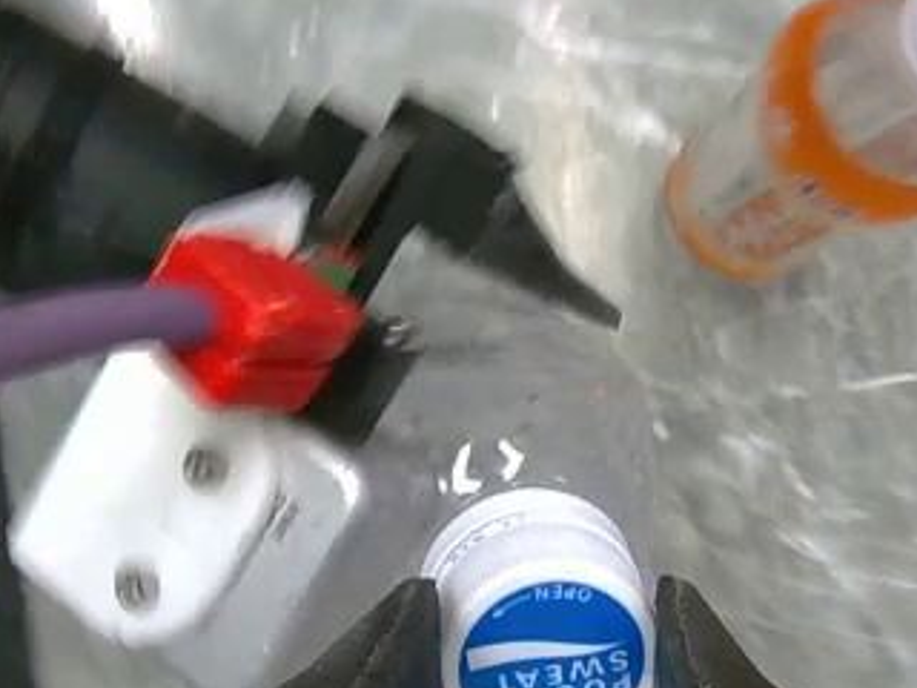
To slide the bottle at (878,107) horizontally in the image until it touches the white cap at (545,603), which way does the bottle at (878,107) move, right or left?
left
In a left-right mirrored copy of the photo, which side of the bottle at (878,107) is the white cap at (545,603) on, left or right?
right
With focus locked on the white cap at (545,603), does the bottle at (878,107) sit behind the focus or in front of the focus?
behind the focus
